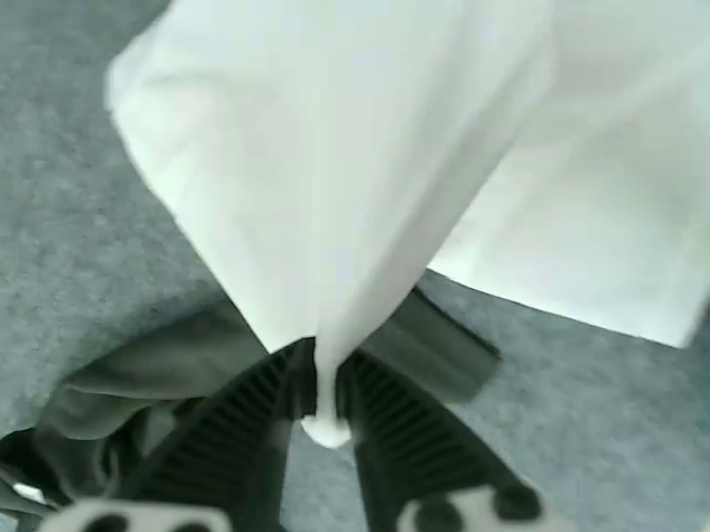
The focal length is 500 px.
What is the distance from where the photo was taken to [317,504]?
0.28m

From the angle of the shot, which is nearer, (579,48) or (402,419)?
(402,419)

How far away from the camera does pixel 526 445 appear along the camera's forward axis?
0.808 ft

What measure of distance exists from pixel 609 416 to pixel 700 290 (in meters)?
0.07

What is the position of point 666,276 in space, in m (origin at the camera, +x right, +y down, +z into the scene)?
(0.129, 0.004, 0.211)

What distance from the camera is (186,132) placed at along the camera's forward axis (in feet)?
0.75

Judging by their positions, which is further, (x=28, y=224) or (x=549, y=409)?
(x=28, y=224)

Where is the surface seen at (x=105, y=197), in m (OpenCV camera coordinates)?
(-0.129, -0.035, 0.262)

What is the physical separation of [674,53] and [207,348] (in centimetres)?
22.3

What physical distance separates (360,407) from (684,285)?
0.569 feet

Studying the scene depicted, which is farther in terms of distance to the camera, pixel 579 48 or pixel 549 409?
pixel 549 409

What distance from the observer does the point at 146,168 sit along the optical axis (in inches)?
9.54

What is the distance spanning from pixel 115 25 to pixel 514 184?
0.20 meters

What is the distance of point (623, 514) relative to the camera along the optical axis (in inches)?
9.57

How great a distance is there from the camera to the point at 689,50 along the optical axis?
0.18 m

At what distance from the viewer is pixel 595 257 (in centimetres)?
21.0

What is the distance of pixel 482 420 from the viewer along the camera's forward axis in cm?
24.9
